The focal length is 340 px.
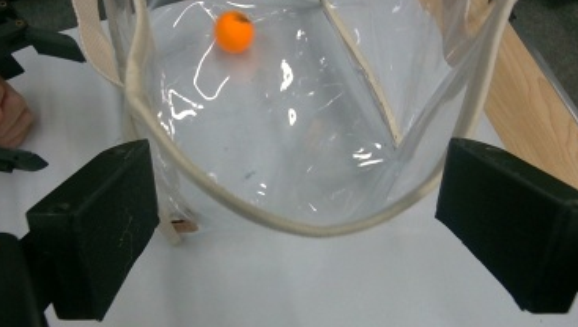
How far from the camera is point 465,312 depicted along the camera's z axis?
0.976ft

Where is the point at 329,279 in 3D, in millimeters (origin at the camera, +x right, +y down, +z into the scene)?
(36, 102, 303)

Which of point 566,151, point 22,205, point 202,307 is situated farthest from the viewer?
point 566,151

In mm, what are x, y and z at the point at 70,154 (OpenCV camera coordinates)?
(-219, -9, 331)

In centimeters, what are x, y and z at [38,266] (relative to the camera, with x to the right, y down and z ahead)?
(-4.7, 1.9, 6.2)

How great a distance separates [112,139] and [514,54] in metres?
0.453

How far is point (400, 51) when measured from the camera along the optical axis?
37.5cm

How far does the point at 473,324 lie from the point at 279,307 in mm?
164

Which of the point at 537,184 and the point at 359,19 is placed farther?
the point at 359,19

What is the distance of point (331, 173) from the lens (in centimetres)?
33.3

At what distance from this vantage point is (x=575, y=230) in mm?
66

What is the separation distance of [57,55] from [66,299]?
11.04 inches

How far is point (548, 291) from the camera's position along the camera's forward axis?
0.072 metres

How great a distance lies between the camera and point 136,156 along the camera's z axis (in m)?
0.084

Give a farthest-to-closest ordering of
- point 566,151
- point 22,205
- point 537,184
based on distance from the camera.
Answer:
point 566,151 → point 22,205 → point 537,184

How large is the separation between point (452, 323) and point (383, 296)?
0.198 ft

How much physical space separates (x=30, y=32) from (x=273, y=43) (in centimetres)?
22.3

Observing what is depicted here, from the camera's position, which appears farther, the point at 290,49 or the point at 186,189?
the point at 290,49

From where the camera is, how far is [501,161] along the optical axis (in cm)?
8.4

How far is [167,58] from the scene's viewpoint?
36.9cm

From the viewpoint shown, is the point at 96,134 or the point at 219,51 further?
the point at 219,51

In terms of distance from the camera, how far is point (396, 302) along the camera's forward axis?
0.298 m

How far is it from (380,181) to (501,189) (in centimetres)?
25.4
